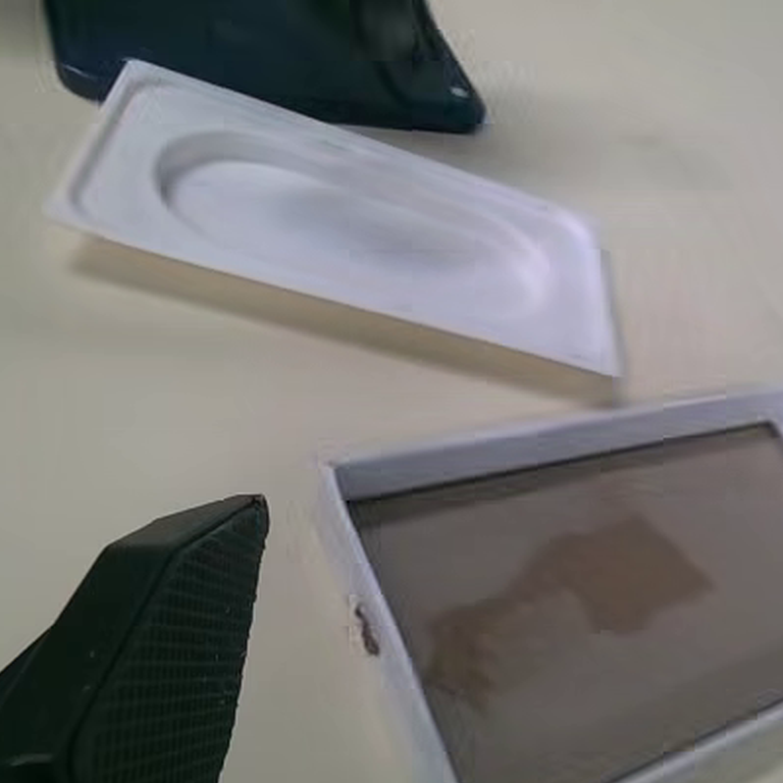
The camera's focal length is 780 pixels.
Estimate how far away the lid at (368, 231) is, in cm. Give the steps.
Physical span ≈ 18.3 cm
Edges: (89, 138), (610, 312)
Span in the image = sqrt((610 - 89)^2 + (312 - 138)^2) = 549 px
Depth = focal length * physical span / span in the image = 780 * 18.3 / 549 = 26.0 cm
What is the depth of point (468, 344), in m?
0.254
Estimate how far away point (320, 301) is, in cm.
24.1
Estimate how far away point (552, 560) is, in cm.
21.3
